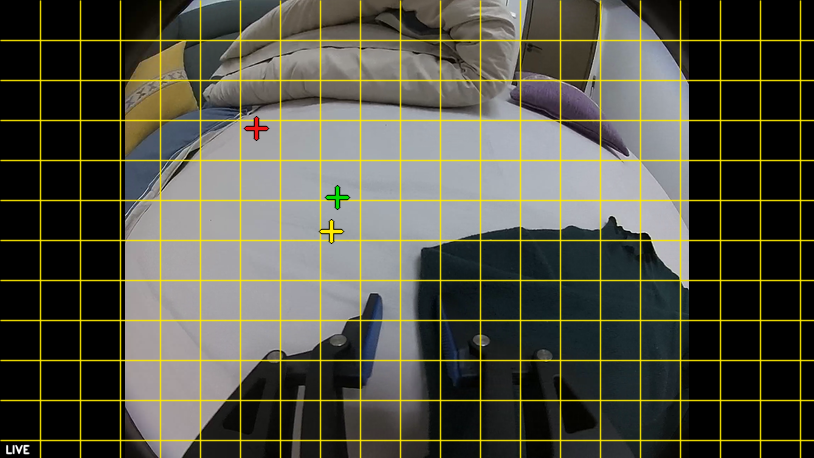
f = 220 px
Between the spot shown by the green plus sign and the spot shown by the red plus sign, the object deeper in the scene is the spot shown by the red plus sign.
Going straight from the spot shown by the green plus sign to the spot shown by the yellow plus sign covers 39 mm.
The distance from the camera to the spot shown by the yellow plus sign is 155 mm.
